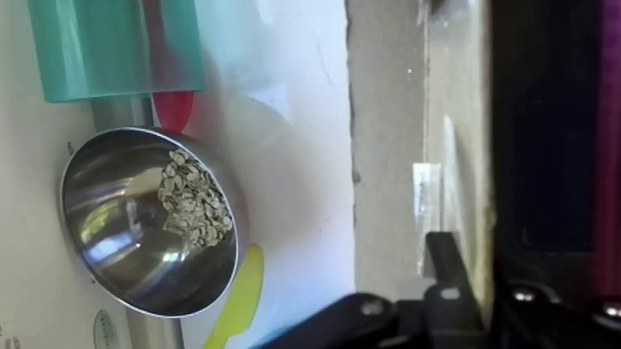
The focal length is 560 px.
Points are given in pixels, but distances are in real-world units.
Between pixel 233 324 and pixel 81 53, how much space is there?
0.21 metres

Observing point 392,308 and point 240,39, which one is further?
point 240,39

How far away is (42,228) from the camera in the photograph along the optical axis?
1.181 ft

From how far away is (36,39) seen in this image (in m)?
0.31

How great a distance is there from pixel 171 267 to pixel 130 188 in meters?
0.06

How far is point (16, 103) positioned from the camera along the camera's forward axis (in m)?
0.34

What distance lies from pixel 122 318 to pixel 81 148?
0.14 m

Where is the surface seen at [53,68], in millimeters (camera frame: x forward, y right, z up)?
(299, -130, 54)

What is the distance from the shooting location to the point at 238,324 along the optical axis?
40.8 centimetres

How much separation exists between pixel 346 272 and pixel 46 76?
0.691 feet

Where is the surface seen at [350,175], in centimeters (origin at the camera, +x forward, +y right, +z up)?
(35.5, 2.6, -0.1)

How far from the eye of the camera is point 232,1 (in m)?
0.35

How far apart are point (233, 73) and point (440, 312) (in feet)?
0.89

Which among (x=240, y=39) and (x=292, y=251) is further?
(x=292, y=251)

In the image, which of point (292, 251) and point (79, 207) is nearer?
point (79, 207)

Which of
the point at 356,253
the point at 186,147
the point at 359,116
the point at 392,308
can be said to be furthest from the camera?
the point at 356,253

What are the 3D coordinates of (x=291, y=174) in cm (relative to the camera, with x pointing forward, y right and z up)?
(36.7, -1.2, 0.0)

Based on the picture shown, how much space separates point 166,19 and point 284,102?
84 mm

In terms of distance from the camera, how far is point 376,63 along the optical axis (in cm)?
33.1

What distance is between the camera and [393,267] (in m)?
0.36

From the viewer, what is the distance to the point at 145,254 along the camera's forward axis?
1.180 ft

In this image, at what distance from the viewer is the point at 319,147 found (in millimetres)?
356

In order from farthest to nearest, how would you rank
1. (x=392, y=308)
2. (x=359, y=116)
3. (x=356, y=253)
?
1. (x=356, y=253)
2. (x=359, y=116)
3. (x=392, y=308)
